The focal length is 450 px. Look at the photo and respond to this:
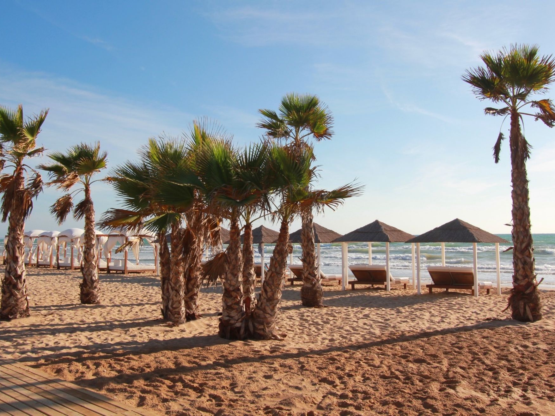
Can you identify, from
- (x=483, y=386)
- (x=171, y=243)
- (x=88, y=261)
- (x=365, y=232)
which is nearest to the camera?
(x=483, y=386)

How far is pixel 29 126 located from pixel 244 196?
5196 millimetres

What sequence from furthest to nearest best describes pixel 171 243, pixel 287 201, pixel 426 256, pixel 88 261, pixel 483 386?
pixel 426 256, pixel 88 261, pixel 171 243, pixel 287 201, pixel 483 386

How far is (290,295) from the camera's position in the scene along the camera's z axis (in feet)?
47.4

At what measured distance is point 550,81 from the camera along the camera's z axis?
30.8ft

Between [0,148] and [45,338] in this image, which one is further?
[0,148]

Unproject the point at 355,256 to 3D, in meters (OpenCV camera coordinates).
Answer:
(8.38, 5.20, 48.17)

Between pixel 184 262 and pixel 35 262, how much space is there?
2676cm

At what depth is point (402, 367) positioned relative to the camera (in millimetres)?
5988

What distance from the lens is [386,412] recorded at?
14.4ft

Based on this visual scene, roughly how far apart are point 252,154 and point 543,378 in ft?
16.0

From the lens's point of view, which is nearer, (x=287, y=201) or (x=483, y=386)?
(x=483, y=386)

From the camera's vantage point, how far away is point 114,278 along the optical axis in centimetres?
2086

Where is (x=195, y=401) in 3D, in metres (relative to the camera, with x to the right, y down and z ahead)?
(-0.85, 2.01, 4.66)

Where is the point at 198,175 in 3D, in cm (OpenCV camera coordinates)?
(-124, -52, 707)

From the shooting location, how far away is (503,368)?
232 inches

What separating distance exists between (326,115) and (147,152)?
195 inches

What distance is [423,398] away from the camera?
4.75 metres

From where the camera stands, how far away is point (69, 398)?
4.59 metres

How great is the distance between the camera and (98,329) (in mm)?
8502

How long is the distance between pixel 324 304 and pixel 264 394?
25.1 ft

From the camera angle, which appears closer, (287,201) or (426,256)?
(287,201)

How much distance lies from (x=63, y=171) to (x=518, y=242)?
1046 cm
